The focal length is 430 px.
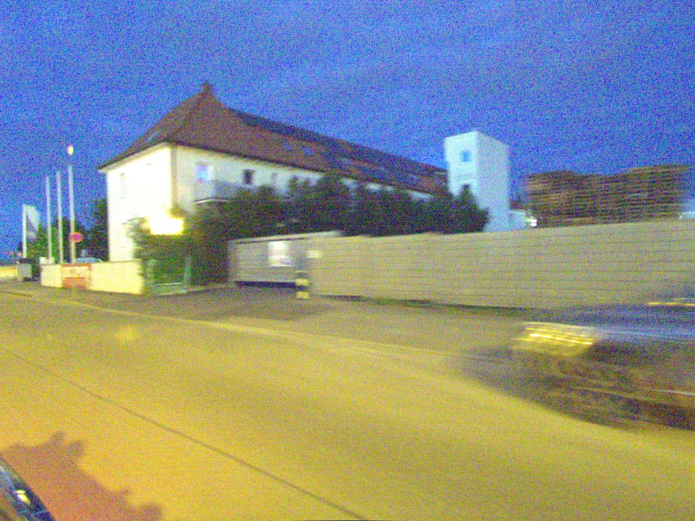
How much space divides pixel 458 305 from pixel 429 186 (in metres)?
32.7

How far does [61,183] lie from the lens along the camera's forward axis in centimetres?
2818

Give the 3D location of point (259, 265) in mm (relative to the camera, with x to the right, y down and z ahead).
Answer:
(-4221, 229, 20675)

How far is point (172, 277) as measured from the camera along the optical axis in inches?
798

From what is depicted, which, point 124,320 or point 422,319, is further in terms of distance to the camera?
point 124,320

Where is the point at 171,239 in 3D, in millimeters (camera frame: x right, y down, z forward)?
(-7956, -930, 19657)

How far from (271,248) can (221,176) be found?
5503mm

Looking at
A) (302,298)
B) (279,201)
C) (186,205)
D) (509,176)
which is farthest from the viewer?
(509,176)

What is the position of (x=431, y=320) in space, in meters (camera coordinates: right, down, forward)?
(1.74, 1.21, 9.01)

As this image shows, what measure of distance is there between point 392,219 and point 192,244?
1705cm

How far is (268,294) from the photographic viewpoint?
14971mm

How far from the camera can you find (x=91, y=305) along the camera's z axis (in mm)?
14131

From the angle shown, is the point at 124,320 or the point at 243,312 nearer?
the point at 124,320

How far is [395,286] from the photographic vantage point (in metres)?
13.1

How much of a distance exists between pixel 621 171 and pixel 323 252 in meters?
12.2

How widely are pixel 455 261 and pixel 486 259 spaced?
35.5 inches

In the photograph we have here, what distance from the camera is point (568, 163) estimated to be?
1701 cm

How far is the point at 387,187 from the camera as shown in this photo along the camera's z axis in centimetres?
3288

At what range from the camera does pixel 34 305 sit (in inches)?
557

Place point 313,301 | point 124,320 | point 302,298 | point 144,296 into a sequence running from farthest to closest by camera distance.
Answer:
point 144,296 → point 302,298 → point 313,301 → point 124,320

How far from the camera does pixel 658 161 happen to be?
14.9 metres

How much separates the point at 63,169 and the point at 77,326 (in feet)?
83.4

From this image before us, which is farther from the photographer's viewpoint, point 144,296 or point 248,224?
point 248,224
